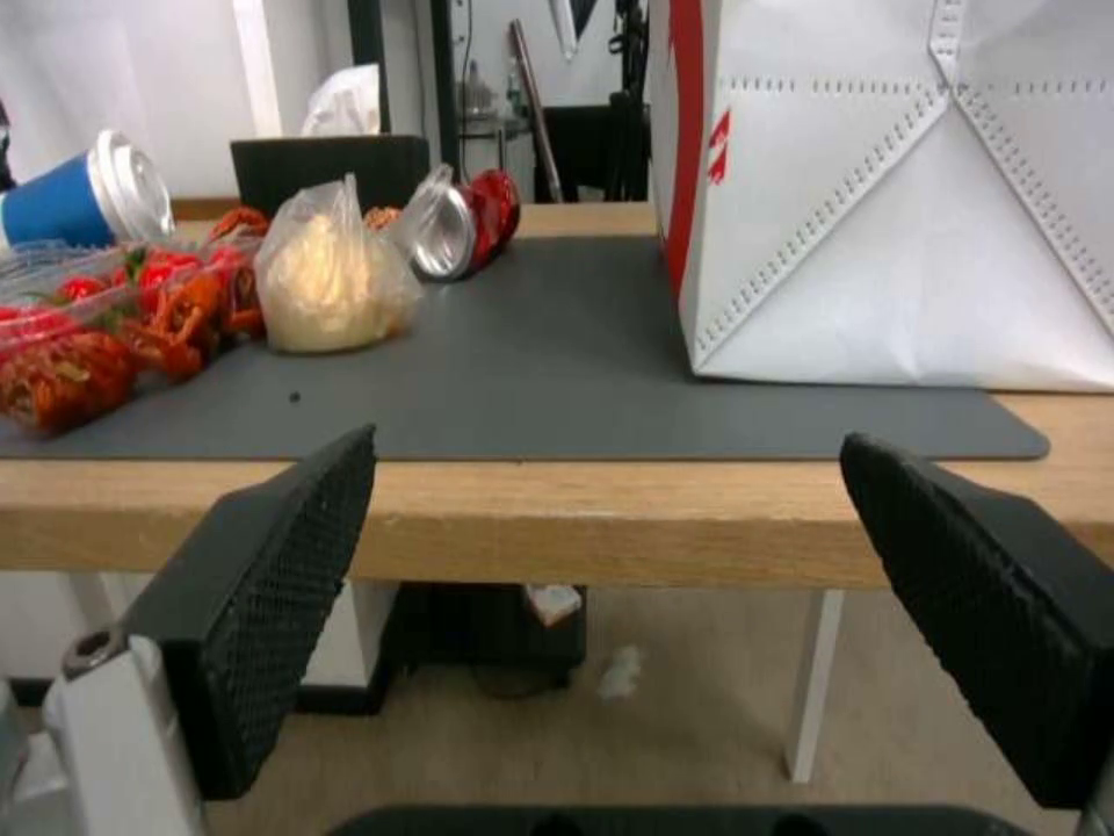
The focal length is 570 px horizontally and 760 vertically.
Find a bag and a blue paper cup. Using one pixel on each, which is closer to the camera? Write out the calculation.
Bag: pixel (338, 286), depth: about 31.3 cm
Blue paper cup: pixel (102, 199), depth: about 49.8 cm
Comparison: 31.3 < 49.8
Closer to the camera: bag
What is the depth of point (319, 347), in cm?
31.6
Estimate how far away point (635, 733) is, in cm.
109.3
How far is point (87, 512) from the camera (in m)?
0.20
